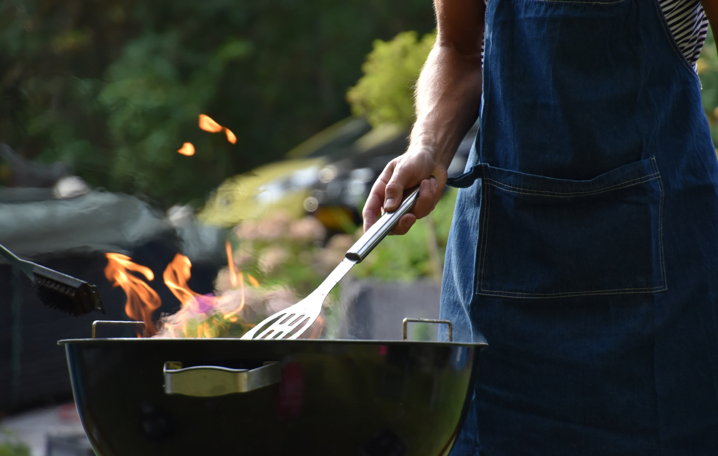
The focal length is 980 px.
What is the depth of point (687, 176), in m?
1.20
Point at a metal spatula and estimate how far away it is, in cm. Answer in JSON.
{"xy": [315, 300], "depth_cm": 109.7}
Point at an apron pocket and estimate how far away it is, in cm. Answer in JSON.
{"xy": [571, 233], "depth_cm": 119.8}
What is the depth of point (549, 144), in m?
1.22
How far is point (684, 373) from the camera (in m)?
1.17
